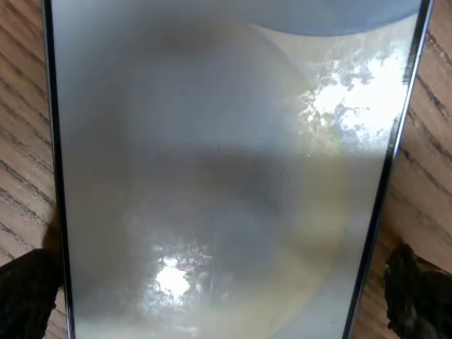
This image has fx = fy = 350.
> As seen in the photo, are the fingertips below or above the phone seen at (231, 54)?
Below
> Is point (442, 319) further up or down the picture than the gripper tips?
Down
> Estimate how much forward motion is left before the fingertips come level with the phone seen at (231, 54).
0.007 m
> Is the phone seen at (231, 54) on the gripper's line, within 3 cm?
No
